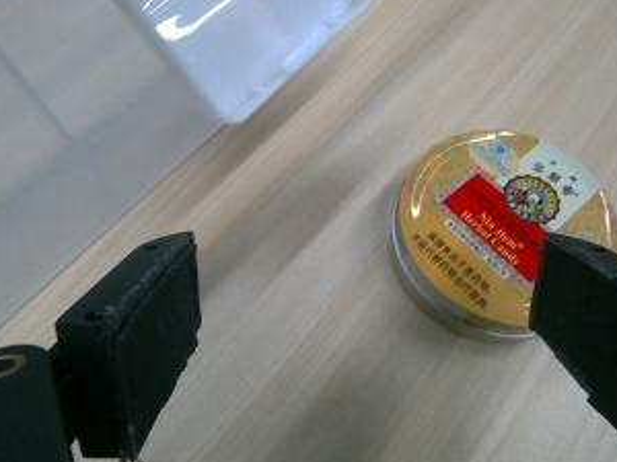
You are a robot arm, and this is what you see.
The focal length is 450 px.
Straight-line distance, the tin near (504, 231) to pixel (116, 126): 156 millimeters.
Pixel (562, 282) lies at roughly 85 millimeters from the camera.
Of pixel (188, 372) and pixel (247, 109), the one with the larger depth is pixel (188, 372).
The distance from pixel (381, 442) to pixel (562, 282) is 78 millimeters.
Looking at pixel (116, 126) and the tin near (504, 231), the one further back is pixel (116, 126).
Comparing pixel (381, 442) with pixel (303, 208), the object at greater depth is pixel (303, 208).
